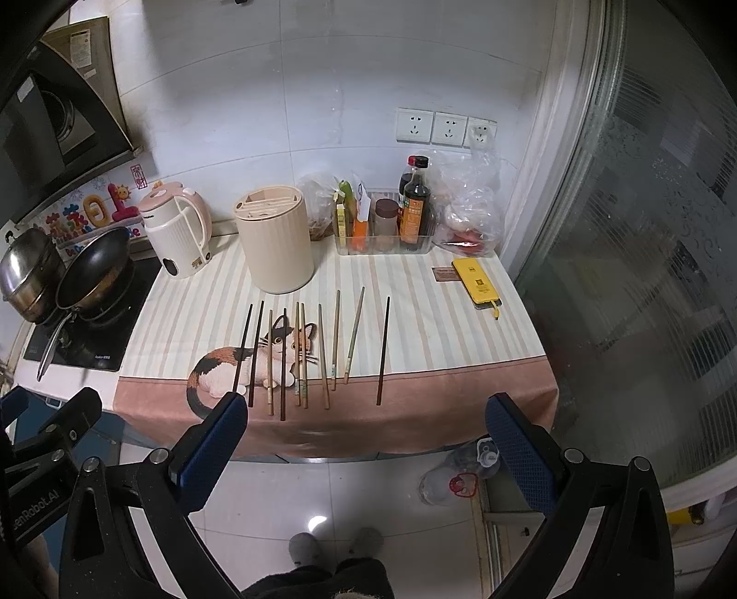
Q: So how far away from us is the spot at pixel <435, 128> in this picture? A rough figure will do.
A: 58 centimetres.
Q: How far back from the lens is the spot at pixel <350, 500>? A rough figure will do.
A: 100 centimetres.
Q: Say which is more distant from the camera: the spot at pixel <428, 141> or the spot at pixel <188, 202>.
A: The spot at pixel <428, 141>.
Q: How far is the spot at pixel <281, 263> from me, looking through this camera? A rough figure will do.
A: 56 centimetres.
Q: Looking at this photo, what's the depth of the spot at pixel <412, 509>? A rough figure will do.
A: 98 centimetres.
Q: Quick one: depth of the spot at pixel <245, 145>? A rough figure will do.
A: 57 centimetres.
